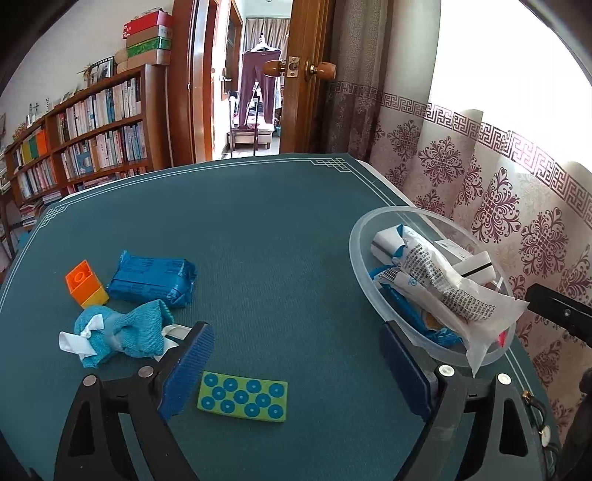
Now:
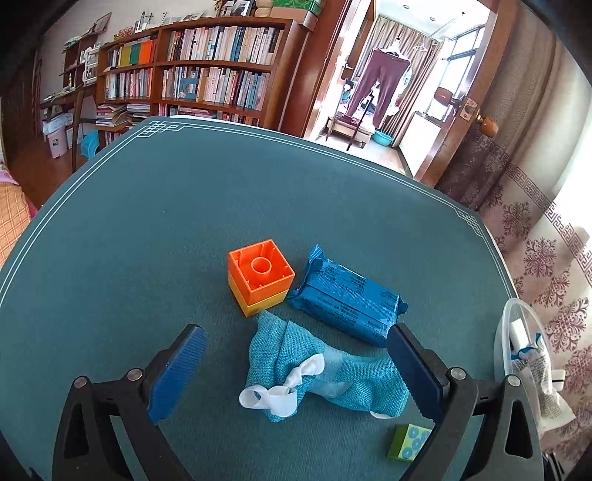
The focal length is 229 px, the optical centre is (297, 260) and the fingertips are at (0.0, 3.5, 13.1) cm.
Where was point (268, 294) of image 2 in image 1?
[85, 292]
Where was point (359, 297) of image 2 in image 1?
[146, 273]
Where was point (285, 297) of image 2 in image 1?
[106, 294]
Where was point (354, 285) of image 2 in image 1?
[144, 266]
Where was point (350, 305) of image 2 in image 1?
[138, 282]
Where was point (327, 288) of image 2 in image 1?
[123, 276]
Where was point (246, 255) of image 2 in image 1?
[72, 274]
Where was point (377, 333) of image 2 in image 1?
[158, 295]
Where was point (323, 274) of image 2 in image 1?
[123, 268]
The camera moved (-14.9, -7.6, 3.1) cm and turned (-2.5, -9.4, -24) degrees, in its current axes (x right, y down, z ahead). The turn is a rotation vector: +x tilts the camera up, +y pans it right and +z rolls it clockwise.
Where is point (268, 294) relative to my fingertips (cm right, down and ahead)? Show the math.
In image 1: (85, 292)
Lens distortion: too large to triangulate
Depth by eye: about 14.2 cm
Right of the camera = (x - centre x) * depth / focal length = (268 - 297) * 14.2 / 229 = -1.8 cm
Down from the camera = (y - centre y) * depth / focal length = (294 - 260) * 14.2 / 229 = 2.1 cm
From the fingertips = (right, down, depth) - fingertips = (-1.8, 2.1, 14.2) - (0.0, 3.5, 13.1) = (-1.8, -1.4, 1.1) cm
If I closed now, would that point be between the fingertips? maybe
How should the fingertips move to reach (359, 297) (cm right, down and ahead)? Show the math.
In image 1: (146, 273)
Lens distortion: too large to triangulate
Depth by eye: about 16.8 cm
Right of the camera: about 4.7 cm
Down from the camera: about 2.9 cm
From the fingertips = (right, down, depth) - fingertips = (4.7, 2.9, 16.8) - (0.0, 3.5, 13.1) = (4.7, -0.6, 3.7) cm
If I closed now, would that point be between the fingertips? no
